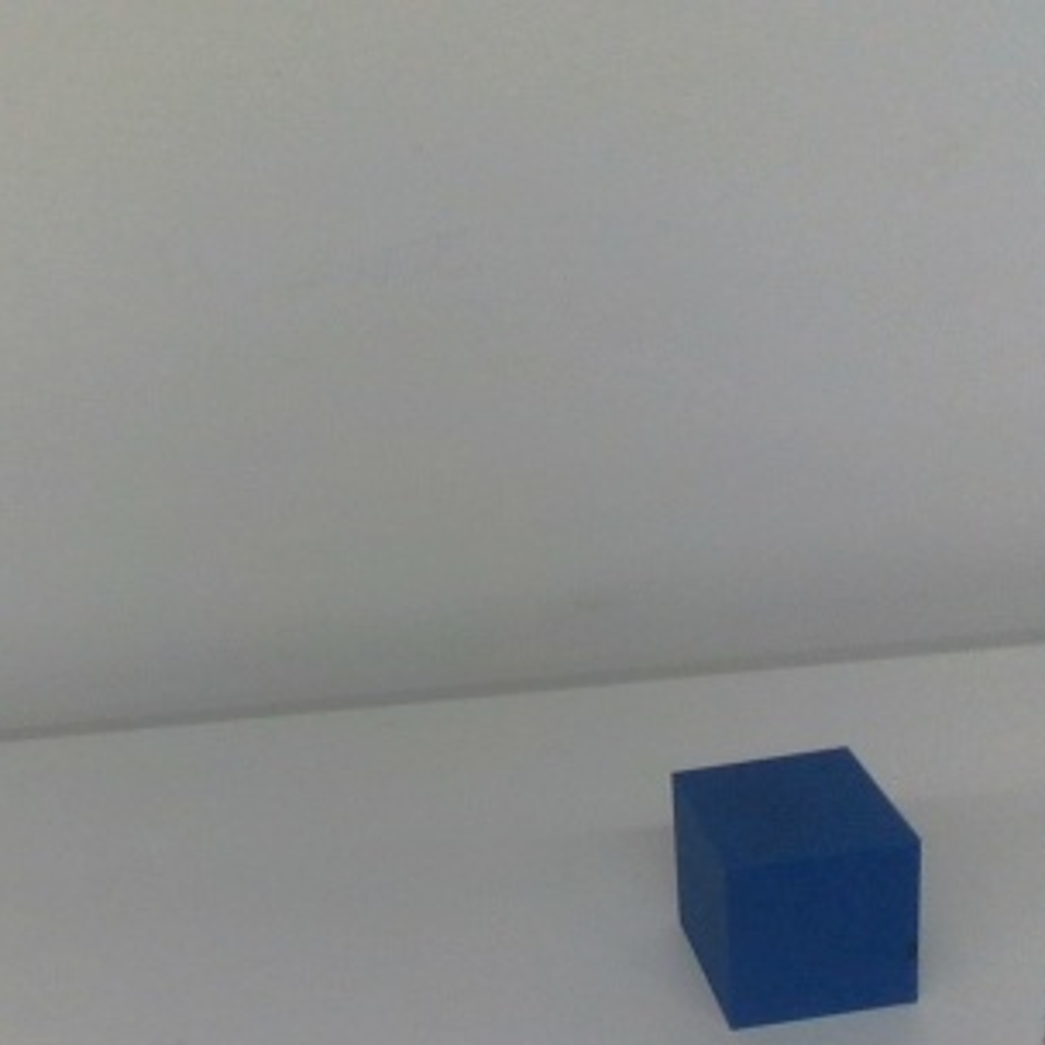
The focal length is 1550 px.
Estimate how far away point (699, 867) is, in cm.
41.5
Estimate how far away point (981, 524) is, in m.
0.604
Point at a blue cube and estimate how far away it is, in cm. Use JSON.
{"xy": [799, 843], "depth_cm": 39.3}
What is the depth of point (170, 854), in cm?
50.9
